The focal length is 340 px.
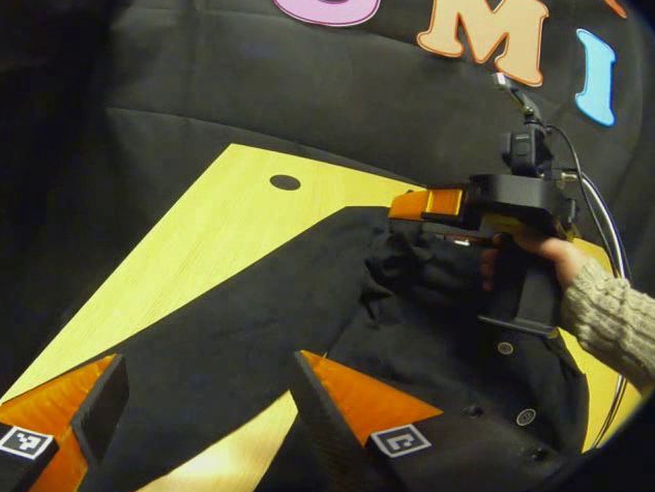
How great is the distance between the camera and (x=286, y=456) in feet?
0.620

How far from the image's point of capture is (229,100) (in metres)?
0.697

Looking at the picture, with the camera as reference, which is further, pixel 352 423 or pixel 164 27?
pixel 164 27

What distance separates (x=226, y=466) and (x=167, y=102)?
83.2cm

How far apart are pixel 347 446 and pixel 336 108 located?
2.498 ft

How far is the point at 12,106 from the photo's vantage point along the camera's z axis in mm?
283

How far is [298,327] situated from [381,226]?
0.735 feet

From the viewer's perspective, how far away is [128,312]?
243 mm

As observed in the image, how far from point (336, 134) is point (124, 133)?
0.551 m

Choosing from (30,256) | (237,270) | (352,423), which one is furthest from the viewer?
(30,256)

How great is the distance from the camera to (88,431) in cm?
6.6

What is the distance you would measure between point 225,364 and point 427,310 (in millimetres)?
209

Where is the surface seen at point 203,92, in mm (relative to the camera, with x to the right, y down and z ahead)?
(-278, -428, 676)

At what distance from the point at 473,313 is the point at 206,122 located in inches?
28.99

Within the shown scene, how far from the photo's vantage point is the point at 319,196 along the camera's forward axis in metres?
0.501

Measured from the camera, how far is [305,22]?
591mm

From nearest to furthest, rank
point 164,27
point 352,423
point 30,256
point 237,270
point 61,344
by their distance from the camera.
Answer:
point 352,423 < point 61,344 < point 237,270 < point 30,256 < point 164,27

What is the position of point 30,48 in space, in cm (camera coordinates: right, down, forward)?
(-43.4, -36.7, 26.1)

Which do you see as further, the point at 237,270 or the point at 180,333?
the point at 237,270

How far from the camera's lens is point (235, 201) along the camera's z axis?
0.430 m

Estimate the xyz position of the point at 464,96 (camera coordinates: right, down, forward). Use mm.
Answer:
(355, -366, 652)

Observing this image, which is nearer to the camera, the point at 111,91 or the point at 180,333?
the point at 180,333

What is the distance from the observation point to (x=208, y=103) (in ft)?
2.271
